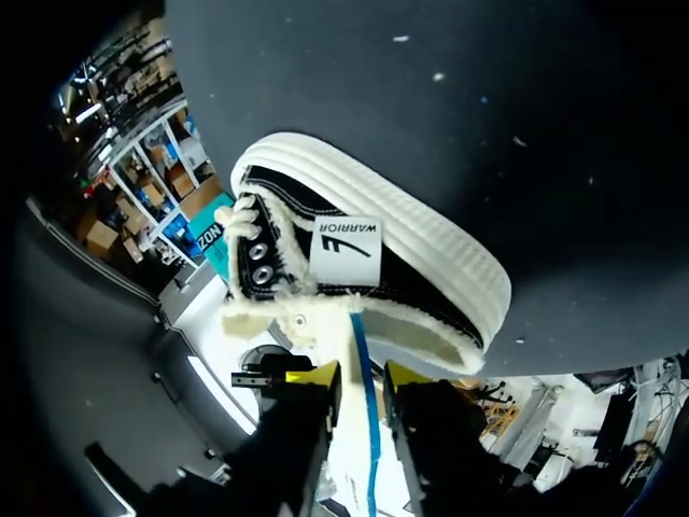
Is the gap between the camera and the surface at (208, 335) smaller than 600 cm? Answer: yes
Let me know the depth of the surface at (362, 265). Use centimetres. Roughly is fine. Answer: The range from the camera to the surface at (362, 265) is 11 cm.
I want to know how far the surface at (528, 352) is from the camera. Use centimetres. Roughly is fine. Answer: In this image, the depth of the surface at (528, 352) is roughly 13 cm.
From the camera, how far is the surface at (536, 194)? Use centimetres. Roughly is fine. Answer: The surface at (536, 194) has a depth from the camera of 7 cm.
How far apart, point to point, are the surface at (515, 233) and the surface at (247, 293)? Use centimetres. Roughly is fine. Answer: The distance from the surface at (515, 233) to the surface at (247, 293) is 13 cm.
Which one's further back, the surface at (167, 251) or the surface at (515, 233)? Answer: Between the surface at (167, 251) and the surface at (515, 233), the greater distance from the camera belongs to the surface at (167, 251).
Quick one: depth of the surface at (247, 293)? Use centimetres. Roughly is fine. Answer: The z-distance from the camera to the surface at (247, 293) is 10 cm.
I'm wondering how far the surface at (167, 251) is from the surface at (362, 265). Use centimetres. Roughly is fine. Answer: A straight line from the surface at (362, 265) to the surface at (167, 251) would be 365 cm long.
